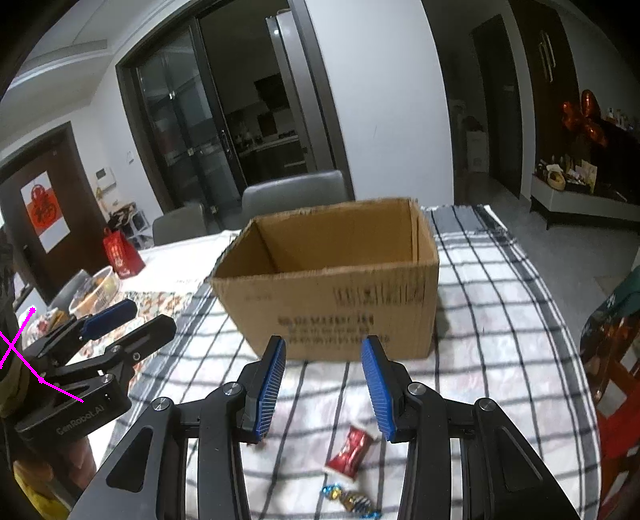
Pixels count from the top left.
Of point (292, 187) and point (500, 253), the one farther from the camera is point (292, 187).
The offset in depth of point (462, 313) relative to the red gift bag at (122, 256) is -37.1 cm.
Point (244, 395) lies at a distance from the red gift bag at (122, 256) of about 94.3 cm.
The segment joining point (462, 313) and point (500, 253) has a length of 18.5 cm.
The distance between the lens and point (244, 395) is 7.8 cm.
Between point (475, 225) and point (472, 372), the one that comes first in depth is point (472, 372).
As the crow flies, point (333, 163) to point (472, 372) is 137.2 cm.
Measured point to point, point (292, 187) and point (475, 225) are 52.6 cm apart.
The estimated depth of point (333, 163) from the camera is 136.2 cm.
